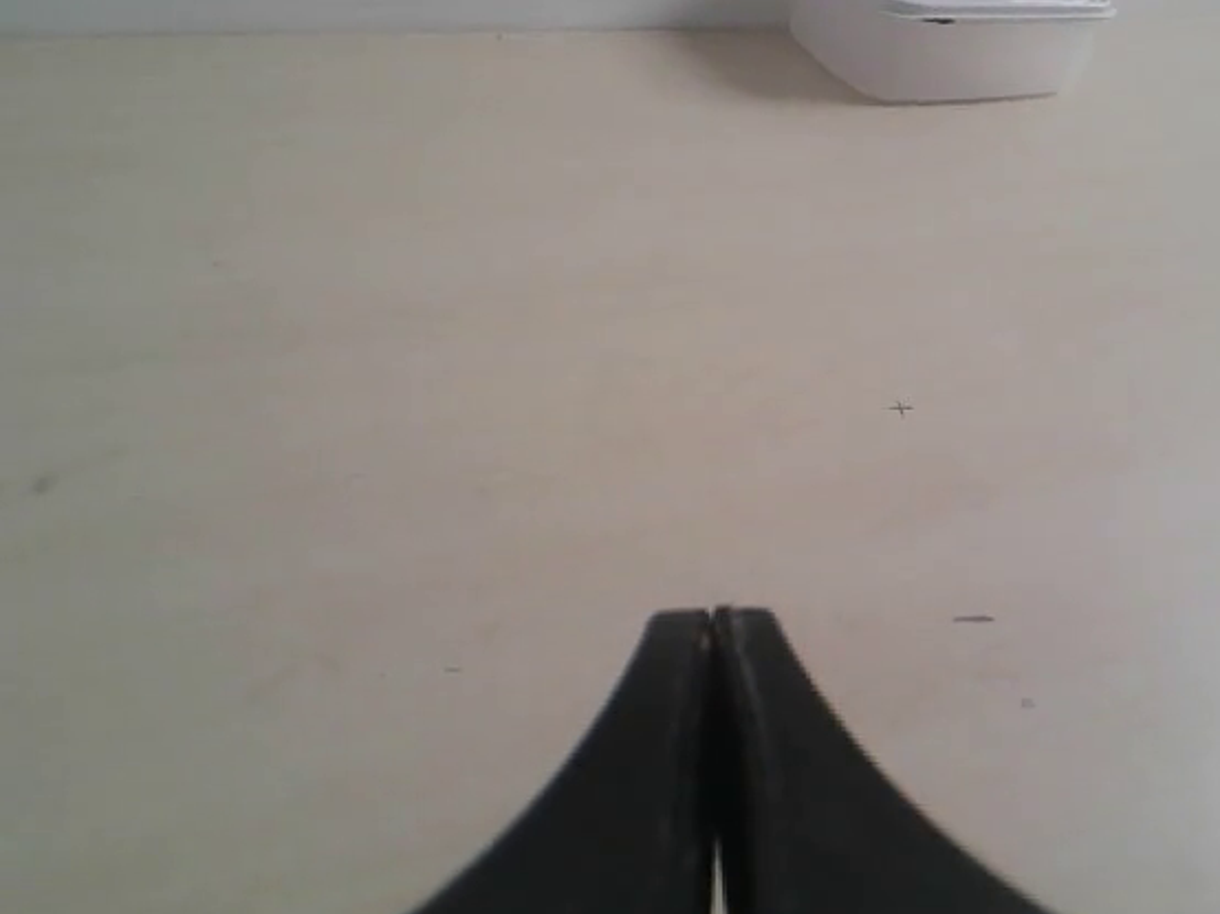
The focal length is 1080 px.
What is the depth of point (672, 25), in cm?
70.5
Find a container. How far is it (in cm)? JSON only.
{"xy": [948, 14], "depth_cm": 63.5}
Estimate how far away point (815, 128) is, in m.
0.62
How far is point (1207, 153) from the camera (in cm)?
68.9
